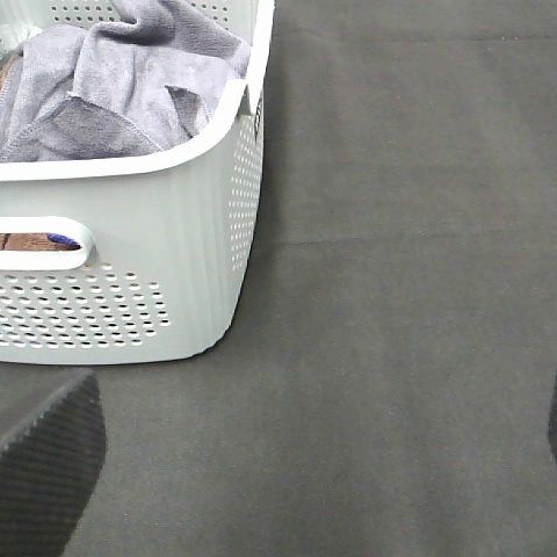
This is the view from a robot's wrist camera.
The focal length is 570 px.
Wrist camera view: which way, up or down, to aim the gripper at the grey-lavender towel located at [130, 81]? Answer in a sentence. To face the grey-lavender towel located at [130, 81] head-on, the arm should shift in its camera frame up.
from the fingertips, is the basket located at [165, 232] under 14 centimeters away no
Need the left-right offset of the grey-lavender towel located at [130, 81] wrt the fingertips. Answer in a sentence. In the left-right direction, the grey-lavender towel located at [130, 81] is displaced from the claw by 15.8 centimeters to the left.
